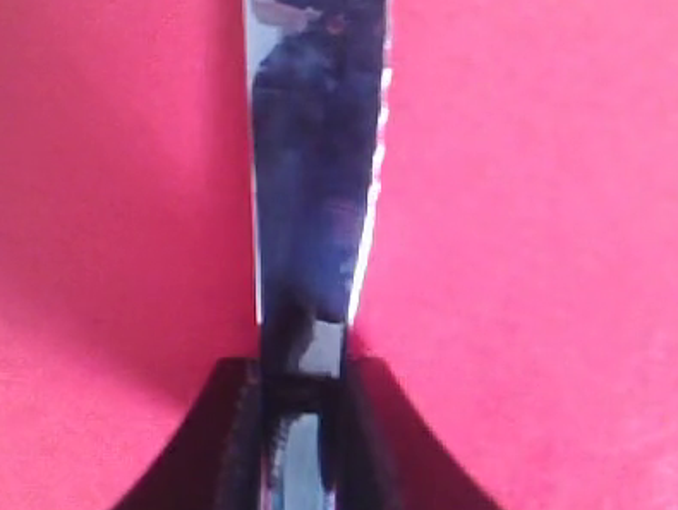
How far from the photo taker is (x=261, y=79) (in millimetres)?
97

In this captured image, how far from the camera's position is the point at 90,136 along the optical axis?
0.109m

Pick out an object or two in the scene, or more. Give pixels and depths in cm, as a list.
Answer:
- knife (316, 117): 10.0 cm

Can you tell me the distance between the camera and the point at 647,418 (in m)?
0.128

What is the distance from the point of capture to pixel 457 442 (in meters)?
0.133

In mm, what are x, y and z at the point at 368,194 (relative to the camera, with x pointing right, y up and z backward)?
(4, 7, -104)

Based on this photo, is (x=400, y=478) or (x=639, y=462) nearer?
(x=400, y=478)

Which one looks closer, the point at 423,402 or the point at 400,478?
the point at 400,478

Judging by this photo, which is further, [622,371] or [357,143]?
[622,371]

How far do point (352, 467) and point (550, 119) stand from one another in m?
0.048

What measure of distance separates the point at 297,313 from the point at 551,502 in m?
0.058

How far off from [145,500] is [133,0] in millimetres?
57

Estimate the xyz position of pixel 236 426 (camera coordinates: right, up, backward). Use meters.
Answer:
(-0.011, -0.019, -0.095)

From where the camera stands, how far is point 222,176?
0.362 feet

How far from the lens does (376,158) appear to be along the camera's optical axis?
0.344 feet

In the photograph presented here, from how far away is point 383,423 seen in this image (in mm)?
98

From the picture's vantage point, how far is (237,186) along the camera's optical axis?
11.1 centimetres
